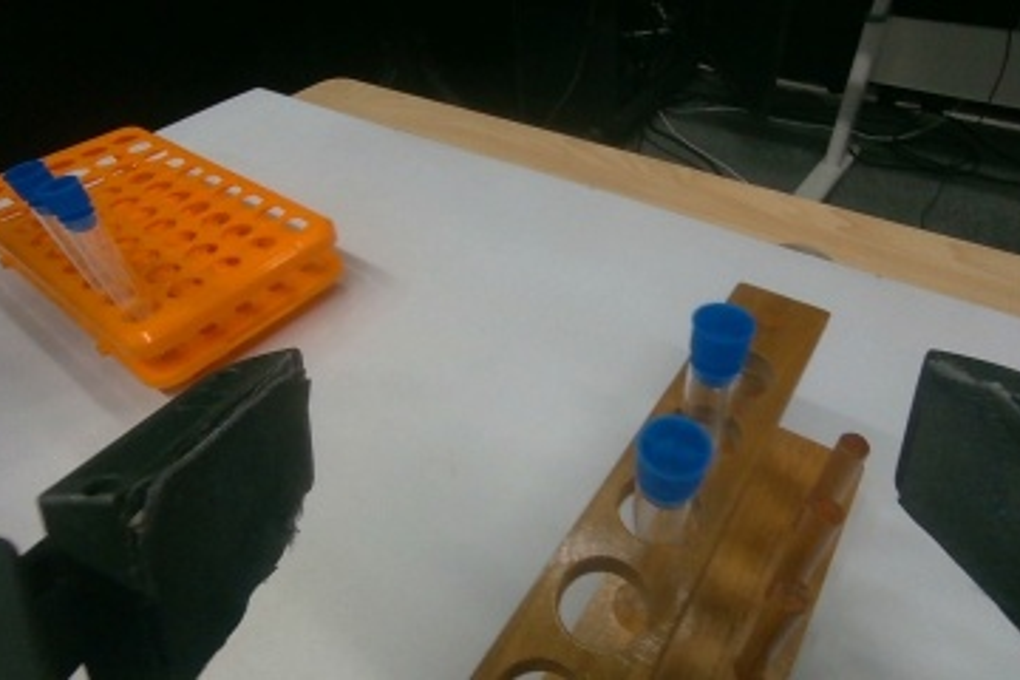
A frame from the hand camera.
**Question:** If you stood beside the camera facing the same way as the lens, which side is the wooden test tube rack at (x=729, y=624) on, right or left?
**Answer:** right

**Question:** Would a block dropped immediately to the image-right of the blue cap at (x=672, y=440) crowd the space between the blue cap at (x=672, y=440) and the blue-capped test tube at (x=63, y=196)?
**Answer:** no

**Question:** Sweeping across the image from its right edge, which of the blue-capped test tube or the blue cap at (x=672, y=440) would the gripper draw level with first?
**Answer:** the blue cap

